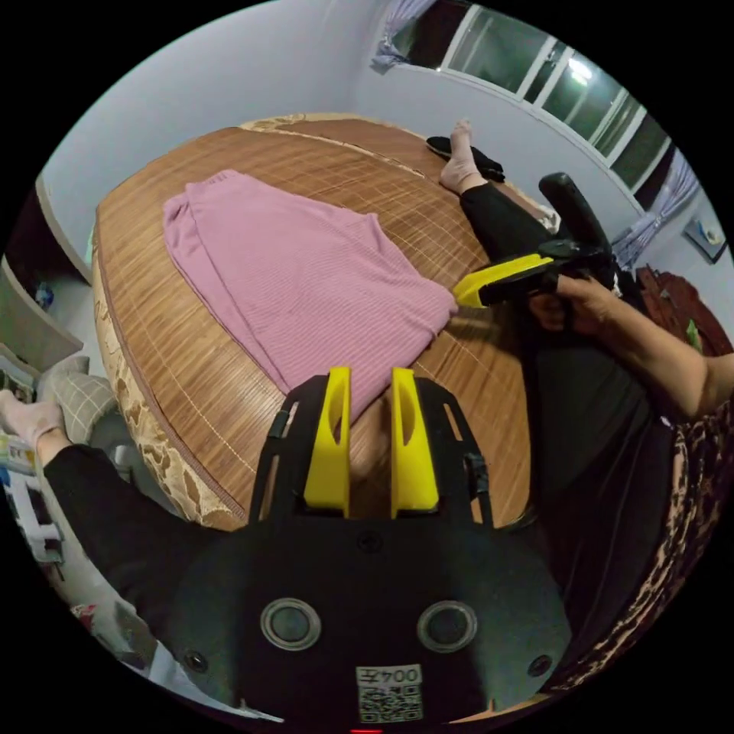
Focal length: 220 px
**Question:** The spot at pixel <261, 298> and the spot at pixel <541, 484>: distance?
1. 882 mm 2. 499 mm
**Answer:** 2

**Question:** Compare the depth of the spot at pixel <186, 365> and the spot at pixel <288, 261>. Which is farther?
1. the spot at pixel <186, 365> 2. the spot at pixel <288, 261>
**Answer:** 2

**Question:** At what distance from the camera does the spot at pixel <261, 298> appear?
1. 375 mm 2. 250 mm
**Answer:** 2

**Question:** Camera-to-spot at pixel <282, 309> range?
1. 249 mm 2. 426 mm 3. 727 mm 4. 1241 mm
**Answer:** 1

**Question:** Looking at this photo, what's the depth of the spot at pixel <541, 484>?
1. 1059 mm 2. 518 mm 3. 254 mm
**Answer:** 3

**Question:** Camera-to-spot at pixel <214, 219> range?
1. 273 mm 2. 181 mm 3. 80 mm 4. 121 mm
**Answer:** 1

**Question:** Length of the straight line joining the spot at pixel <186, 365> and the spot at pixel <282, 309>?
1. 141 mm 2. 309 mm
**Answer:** 1

